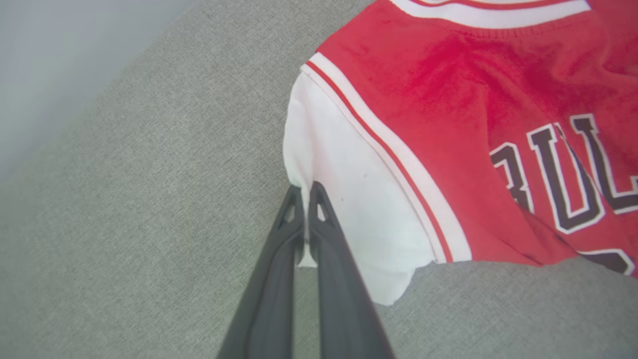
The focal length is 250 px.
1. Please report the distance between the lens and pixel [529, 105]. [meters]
0.146 m.
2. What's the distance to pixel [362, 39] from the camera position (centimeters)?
16.2 cm.
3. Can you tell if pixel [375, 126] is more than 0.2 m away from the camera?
No.
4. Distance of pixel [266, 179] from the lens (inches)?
6.8 in.
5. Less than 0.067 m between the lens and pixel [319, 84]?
No.
